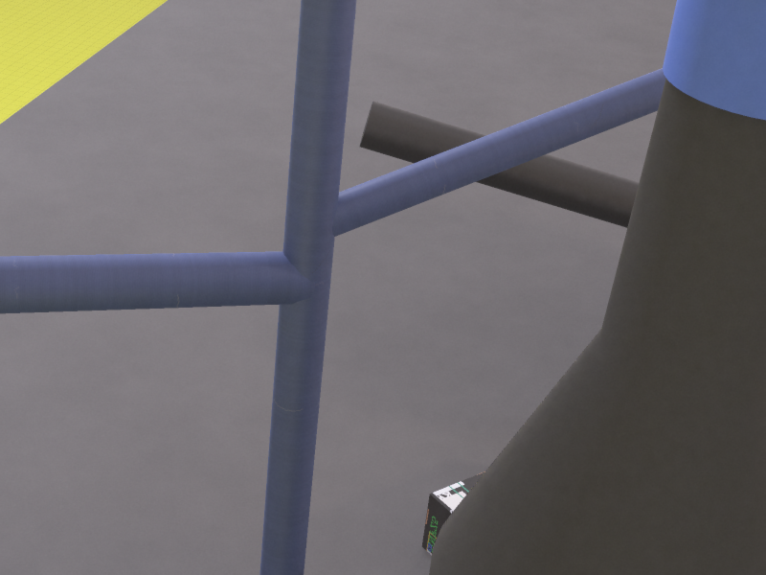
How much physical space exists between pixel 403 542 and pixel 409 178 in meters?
0.268

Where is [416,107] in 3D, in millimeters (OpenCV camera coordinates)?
(24, -127, 947)

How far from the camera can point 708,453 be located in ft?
0.678

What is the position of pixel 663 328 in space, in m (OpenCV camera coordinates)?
(0.043, 0.006, 0.204)

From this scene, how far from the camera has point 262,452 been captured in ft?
1.898

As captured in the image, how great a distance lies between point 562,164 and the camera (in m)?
0.610

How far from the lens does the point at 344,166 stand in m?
0.848

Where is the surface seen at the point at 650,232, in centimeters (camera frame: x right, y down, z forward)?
(4.0, -0.8, 20.2)

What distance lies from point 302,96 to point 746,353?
117 millimetres

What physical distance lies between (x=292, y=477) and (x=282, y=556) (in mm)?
25

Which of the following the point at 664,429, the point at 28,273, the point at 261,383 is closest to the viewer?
the point at 664,429

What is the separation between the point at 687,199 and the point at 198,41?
2.836ft

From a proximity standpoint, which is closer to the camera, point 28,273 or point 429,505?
point 28,273

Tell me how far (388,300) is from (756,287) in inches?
20.11

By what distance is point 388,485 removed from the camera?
56.8cm

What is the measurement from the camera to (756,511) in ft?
0.688

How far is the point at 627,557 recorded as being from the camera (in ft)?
0.690

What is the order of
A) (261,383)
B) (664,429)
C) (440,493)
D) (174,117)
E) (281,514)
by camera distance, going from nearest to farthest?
(664,429) < (281,514) < (440,493) < (261,383) < (174,117)

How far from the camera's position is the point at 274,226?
766mm

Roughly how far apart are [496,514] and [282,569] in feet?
0.409

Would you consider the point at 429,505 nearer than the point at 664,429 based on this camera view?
No

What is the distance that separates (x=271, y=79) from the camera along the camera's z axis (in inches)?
38.11

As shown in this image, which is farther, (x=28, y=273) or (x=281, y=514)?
(x=281, y=514)
